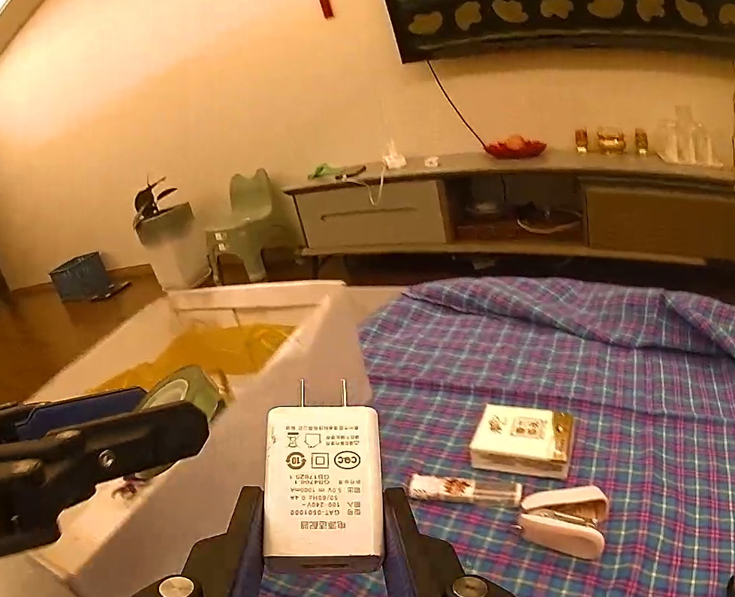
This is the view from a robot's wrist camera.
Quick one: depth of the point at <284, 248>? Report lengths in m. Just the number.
2.2
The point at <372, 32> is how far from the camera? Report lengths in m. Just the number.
1.7
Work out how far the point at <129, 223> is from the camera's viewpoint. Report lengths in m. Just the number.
2.7
